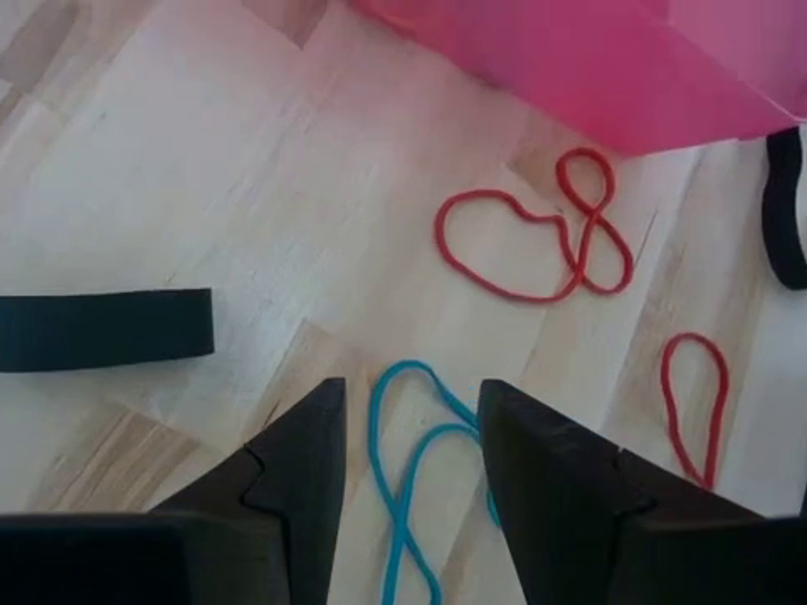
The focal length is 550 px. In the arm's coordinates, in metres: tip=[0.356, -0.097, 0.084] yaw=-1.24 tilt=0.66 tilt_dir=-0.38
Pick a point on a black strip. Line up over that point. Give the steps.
Black strip: at (98, 330)
Spot straight below the gripper: (294, 395)
Gap right in the picture ≈ -0.058 m
Gap up in the picture ≈ 0.017 m
Picture right, in the arm's axes = (cos(yaw), sin(yaw)) = (cos(-1.24), sin(-1.24)) = (0.325, -0.946)
Picture up, in the arm's axes = (-sin(yaw), cos(yaw)) = (0.946, 0.325)
Move = gap right · picture right + gap up · picture up = -0.058 · (0.325, -0.946) + 0.017 · (0.946, 0.325) = (-0.003, 0.060) m
Goal = tip + move = (0.356, -0.097) + (-0.003, 0.060) = (0.353, -0.037) m
Length of the move = √((-0.003)² + 0.060²) = 0.060 m
Lined up before moving (within 0.02 m)? 0.060 ≥ 0.02, so no
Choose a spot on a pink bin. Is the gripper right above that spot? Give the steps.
Pink bin: at (666, 74)
Spot straight below the gripper: (294, 395)
Gap right in the picture ≈ 0.104 m
Gap up in the picture ≈ 0.104 m
Picture right, in the arm's axes = (cos(yaw), sin(yaw)) = (cos(-1.24), sin(-1.24)) = (0.325, -0.946)
Picture up, in the arm's axes = (-sin(yaw), cos(yaw)) = (0.946, 0.325)
Move = gap right · picture right + gap up · picture up = 0.104 · (0.325, -0.946) + 0.104 · (0.946, 0.325) = (0.132, -0.065) m
Goal = tip + move = (0.356, -0.097) + (0.132, -0.065) = (0.488, -0.162) m
Length of the move = √(0.132² + (-0.065)²) = 0.147 m
Lined up (within 0.02 m)? 0.147 ≥ 0.02, so no
